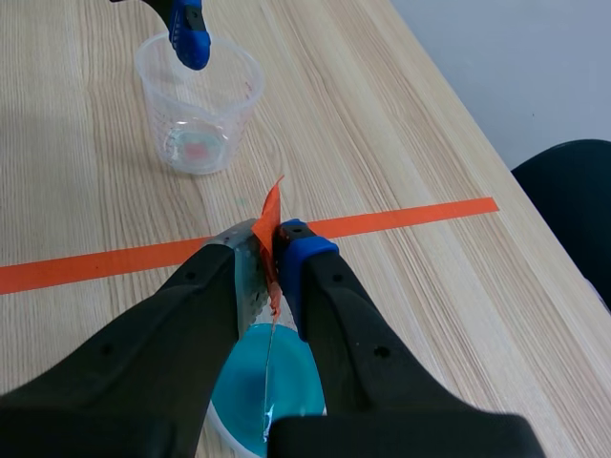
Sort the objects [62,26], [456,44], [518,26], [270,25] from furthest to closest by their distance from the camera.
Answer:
[456,44], [518,26], [270,25], [62,26]

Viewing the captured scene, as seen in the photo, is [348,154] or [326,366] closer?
[326,366]

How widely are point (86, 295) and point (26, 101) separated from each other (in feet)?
0.628

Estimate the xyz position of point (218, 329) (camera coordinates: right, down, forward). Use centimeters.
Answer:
(-2.4, 2.6, 9.5)

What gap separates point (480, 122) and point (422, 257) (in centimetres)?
73.1

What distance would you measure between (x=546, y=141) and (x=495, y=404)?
2.757 ft

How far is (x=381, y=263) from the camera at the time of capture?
13.81 inches

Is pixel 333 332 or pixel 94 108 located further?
pixel 94 108

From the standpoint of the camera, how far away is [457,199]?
43.1 cm

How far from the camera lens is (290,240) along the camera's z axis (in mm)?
110

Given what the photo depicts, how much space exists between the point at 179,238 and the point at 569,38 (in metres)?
0.872

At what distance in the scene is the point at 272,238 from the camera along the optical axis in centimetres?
11.9

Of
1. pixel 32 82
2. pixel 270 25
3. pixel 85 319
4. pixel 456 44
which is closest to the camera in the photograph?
pixel 85 319

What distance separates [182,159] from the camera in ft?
1.027

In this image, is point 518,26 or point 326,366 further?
point 518,26

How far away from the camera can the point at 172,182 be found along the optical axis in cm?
32.4

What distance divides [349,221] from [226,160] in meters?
0.129

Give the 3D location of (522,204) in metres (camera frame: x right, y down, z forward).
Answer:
(0.264, -0.028, 0.463)

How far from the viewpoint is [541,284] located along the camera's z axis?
404mm

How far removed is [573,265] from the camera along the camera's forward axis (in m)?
0.436

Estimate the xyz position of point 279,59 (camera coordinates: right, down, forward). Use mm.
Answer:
(-39, -206, 459)

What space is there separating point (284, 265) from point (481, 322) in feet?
0.992

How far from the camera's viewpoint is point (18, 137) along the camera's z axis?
11.83 inches
